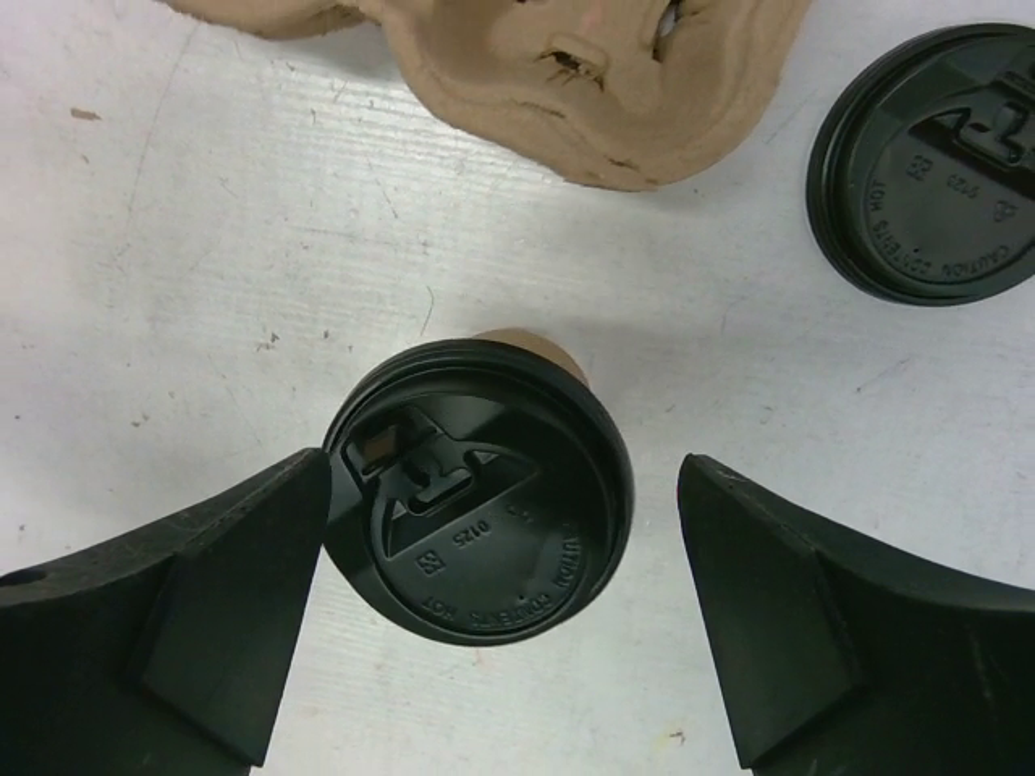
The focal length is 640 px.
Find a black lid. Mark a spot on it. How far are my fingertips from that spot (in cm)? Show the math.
Where the fingertips would meet: pixel (501, 466), depth ≈ 14.9 cm
Black lid: pixel (922, 168), depth ≈ 20.4 cm
Forward = object depth - fingertip depth = 20.4 - 14.9 = 5.5 cm
Right of the fingertips ≈ 13.5 cm
Down from the fingertips ≈ -8.9 cm
Total distance = √(forward² + right² + down²) = √(5.5² + 13.5² + (-8.9)²) = 17.1 cm
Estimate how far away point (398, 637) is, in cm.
30.9
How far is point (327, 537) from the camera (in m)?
0.18
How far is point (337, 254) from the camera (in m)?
0.26
